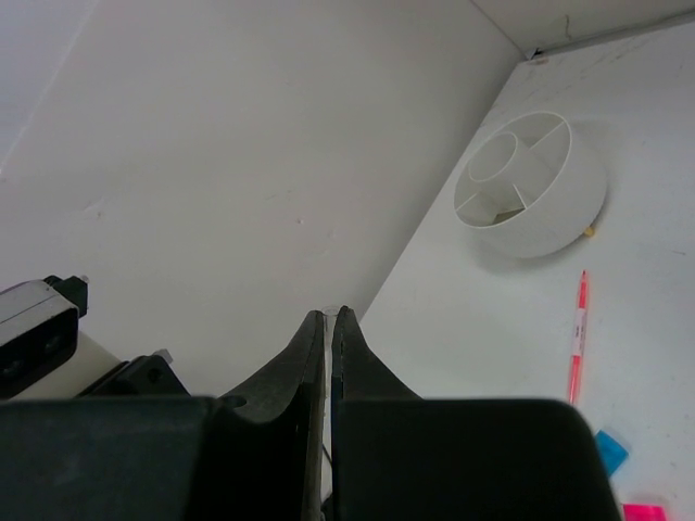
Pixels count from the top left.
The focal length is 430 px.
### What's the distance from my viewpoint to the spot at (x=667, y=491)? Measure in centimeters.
approximately 30.2 cm

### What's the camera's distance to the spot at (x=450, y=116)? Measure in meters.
approximately 0.742 m

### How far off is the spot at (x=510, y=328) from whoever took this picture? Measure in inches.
approximately 18.8 in

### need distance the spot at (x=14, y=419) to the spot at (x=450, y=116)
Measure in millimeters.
approximately 784 mm

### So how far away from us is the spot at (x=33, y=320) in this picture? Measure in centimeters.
approximately 17.7 cm

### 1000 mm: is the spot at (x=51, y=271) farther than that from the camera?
no

